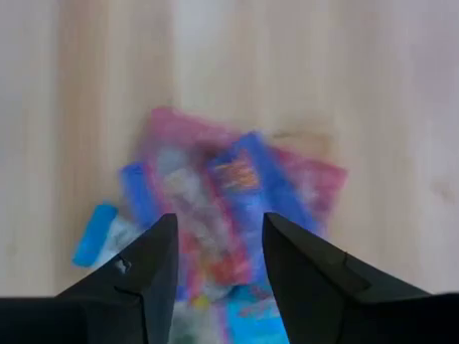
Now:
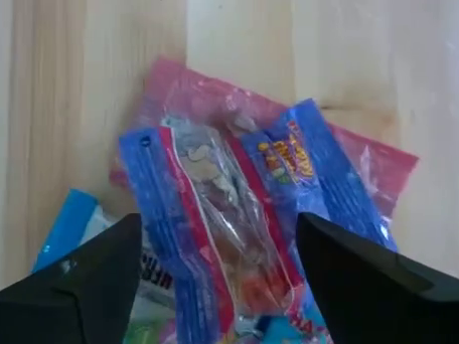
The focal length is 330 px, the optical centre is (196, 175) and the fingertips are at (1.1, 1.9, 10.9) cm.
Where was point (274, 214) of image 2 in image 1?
[228, 214]
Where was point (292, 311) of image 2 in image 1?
[243, 281]
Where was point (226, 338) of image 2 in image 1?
[200, 299]
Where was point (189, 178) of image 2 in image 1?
[165, 194]
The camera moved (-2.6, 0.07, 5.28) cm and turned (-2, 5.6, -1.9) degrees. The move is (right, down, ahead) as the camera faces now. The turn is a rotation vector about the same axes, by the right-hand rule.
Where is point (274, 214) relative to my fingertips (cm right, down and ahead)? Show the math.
Same point in image 1: (228, 214)
Lens distortion: small
Without the rotation = (228, 214) rotated by (2, -5.6, 1.9) degrees = (194, 203)
Parallax in x = 194 - 274 = -80 px
Pixels from centre = 194 - 196 = -2 px
Depth = (focal length * move right - pixels from centre * move ahead) / parallax = (330 * (-2.6) - (-2) * 5.28) / (-80) = (-858 - (-10.56)) / (-80) = -847.44 / (-80) = 10.6 cm
Right of the camera = (x - centre x) * depth / focal length = (274 - 196) * 10.6 / 330 = 2.5 cm
Down from the camera = (y - centre y) * depth / focal length = (214 - 175) * 10.6 / 330 = 1.3 cm
Offset = (right, down, depth) - fingertips = (2.5, 1.3, 10.6) - (1.1, 1.9, 10.9) = (1.4, -0.6, -0.3) cm
Between the fingers? yes
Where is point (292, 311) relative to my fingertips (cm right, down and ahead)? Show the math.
Same point in image 1: (243, 281)
Lens distortion: small
Without the rotation = (243, 281) rotated by (2, -5.6, 1.9) degrees = (207, 269)
Parallax in x = 207 - 292 = -85 px
Pixels from centre = 207 - 196 = 11 px
Depth = (focal length * move right - pixels from centre * move ahead) / parallax = (330 * (-2.6) - 11 * 5.28) / (-85) = (-858 - 58.08) / (-85) = -916.08 / (-85) = 10.8 cm
Right of the camera = (x - centre x) * depth / focal length = (292 - 196) * 10.8 / 330 = 3.1 cm
Down from the camera = (y - centre y) * depth / focal length = (311 - 175) * 10.8 / 330 = 4.5 cm
Offset = (right, down, depth) - fingertips = (3.1, 4.5, 10.8) - (1.1, 1.9, 10.9) = (2.0, 2.6, -0.1) cm
Between the fingers? no
